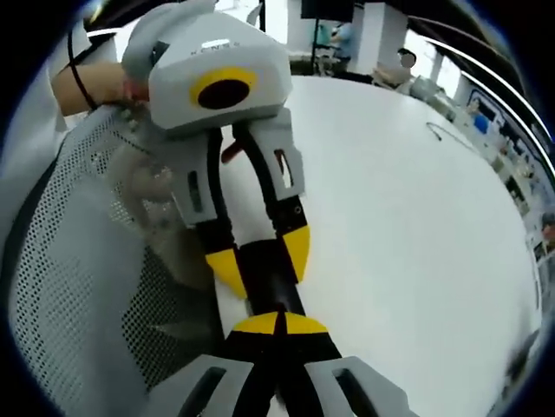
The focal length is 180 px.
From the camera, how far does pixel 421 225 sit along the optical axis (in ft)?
0.610

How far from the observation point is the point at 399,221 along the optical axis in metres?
0.188

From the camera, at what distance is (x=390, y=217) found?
0.628 ft

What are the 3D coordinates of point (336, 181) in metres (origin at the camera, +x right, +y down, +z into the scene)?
(0.072, -0.053, 0.220)

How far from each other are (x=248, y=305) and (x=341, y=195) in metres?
0.156

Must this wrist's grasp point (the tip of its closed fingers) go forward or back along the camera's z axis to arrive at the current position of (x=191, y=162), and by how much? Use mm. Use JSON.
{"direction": "back", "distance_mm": 21}

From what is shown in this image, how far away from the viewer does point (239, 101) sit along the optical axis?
0.071 meters

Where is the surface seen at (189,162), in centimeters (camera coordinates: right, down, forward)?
(-5.9, -4.0, 10.6)

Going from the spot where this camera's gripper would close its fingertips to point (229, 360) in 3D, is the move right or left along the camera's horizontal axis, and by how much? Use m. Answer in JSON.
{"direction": "left", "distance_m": 0.031}

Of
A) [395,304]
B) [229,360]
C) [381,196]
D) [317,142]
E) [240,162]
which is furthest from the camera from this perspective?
[317,142]

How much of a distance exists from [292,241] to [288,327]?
0.206ft

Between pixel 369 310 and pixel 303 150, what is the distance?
0.223 metres

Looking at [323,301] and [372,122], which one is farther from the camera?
[372,122]

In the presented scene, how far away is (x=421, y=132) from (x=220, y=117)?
55.4cm

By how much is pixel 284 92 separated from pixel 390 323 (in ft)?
0.639

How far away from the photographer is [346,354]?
0.382ft

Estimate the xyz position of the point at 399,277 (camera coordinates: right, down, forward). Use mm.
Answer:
(123, 55, 152)

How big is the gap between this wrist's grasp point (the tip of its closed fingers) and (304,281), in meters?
0.029

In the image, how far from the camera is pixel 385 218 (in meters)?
0.191

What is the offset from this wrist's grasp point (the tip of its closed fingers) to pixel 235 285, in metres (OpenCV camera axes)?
(-0.044, -0.008, 0.004)

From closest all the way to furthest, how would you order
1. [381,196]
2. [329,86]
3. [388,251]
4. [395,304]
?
1. [395,304]
2. [388,251]
3. [381,196]
4. [329,86]

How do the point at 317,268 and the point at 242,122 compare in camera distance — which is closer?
the point at 242,122

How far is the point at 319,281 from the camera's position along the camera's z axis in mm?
153

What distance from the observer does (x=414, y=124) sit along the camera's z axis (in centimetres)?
38.2

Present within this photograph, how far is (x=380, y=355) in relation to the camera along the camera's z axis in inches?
4.42

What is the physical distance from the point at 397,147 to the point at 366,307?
1.020ft

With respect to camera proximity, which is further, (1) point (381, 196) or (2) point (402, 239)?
(1) point (381, 196)
